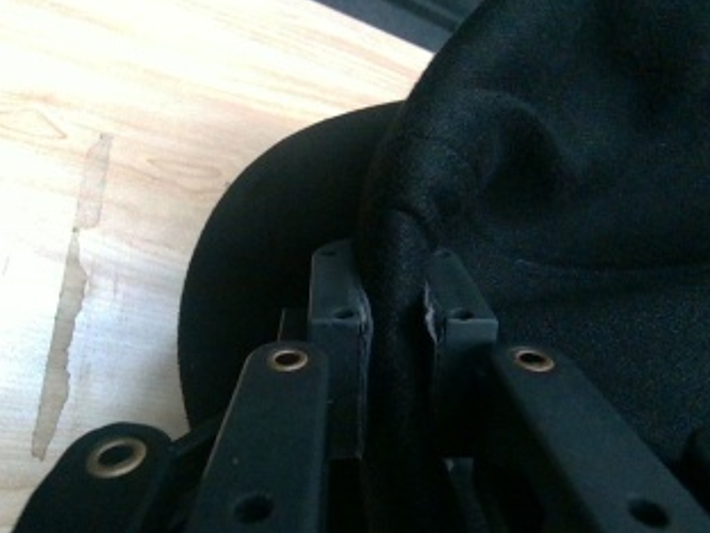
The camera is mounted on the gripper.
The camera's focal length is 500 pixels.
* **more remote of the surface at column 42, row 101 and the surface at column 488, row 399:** The surface at column 42, row 101
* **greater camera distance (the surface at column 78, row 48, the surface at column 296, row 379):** The surface at column 78, row 48
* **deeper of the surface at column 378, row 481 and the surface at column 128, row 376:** The surface at column 128, row 376
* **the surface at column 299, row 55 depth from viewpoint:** 34 cm
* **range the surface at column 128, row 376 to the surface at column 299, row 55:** 25 cm
